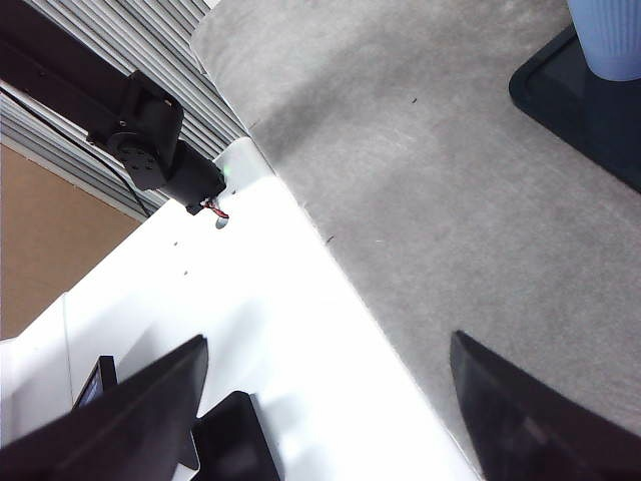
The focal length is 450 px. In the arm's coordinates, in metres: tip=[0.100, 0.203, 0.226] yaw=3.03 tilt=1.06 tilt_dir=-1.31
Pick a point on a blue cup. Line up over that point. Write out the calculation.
Blue cup: at (606, 24)
Where the gripper would land: (512, 450)
Error right in the picture ≈ 0.124 m
Error up in the picture ≈ 0.226 m
Picture right, in the arm's axes = (cos(yaw), sin(yaw)) = (cos(3.03), sin(3.03)) = (-0.994, 0.111)
Picture up, in the arm's axes = (-sin(yaw), cos(yaw)) = (-0.111, -0.994)
Move = error right * picture right + error up * picture up = 0.124 * (-0.994, 0.111) + 0.226 * (-0.111, -0.994) = (-0.148, -0.211) m
New position = tip + move = (0.100, 0.203) + (-0.148, -0.211) = (-0.048, -0.008) m
Length of the move = sqrt((-0.148)^2 + (-0.211)^2) = 0.258 m
Lined up to begin with (within 0.02 m)? 0.258 >= 0.02, so no
